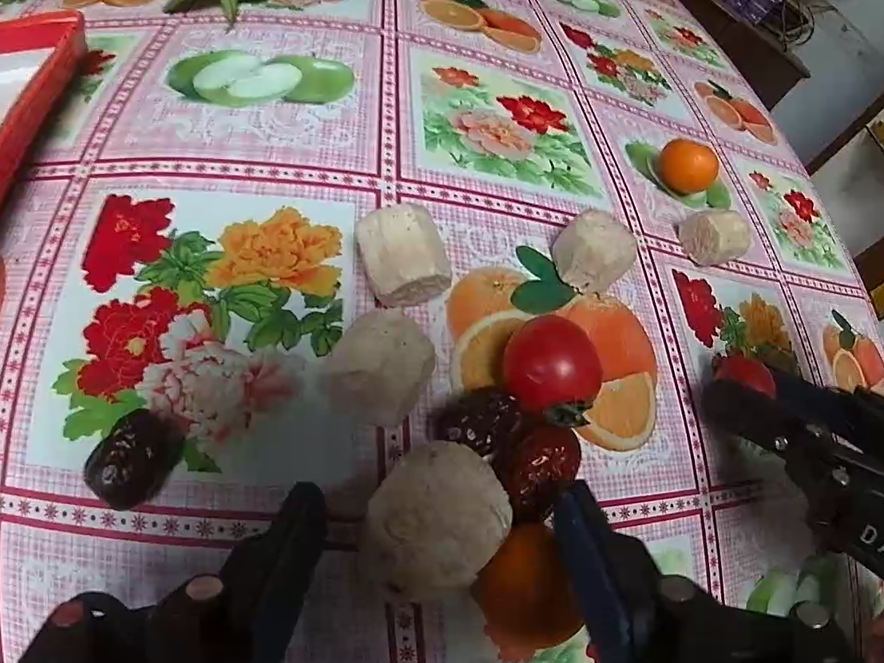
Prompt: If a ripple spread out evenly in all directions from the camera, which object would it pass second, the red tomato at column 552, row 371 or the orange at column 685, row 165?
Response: the orange

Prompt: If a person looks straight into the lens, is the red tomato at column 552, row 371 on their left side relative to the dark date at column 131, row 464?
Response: yes

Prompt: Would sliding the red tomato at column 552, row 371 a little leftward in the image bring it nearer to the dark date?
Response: yes

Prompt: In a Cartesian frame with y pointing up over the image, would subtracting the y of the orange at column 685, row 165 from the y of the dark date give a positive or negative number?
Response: negative

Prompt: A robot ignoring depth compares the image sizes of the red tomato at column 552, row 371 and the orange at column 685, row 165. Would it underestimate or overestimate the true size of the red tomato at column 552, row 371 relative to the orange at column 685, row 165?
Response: overestimate

